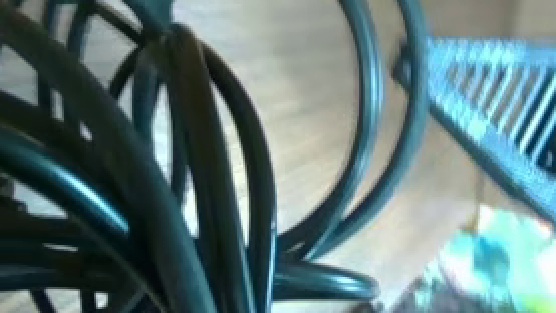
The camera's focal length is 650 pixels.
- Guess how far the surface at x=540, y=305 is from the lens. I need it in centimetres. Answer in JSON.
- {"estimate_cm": 248.7}
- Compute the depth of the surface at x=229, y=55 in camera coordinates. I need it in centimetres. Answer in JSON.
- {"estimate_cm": 32.1}
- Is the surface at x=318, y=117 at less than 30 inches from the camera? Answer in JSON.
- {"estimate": true}
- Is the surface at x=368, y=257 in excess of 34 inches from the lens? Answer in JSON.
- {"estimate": false}
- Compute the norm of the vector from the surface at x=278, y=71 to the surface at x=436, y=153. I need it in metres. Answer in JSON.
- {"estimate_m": 0.362}
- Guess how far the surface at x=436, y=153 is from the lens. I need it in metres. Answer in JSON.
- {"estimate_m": 0.686}
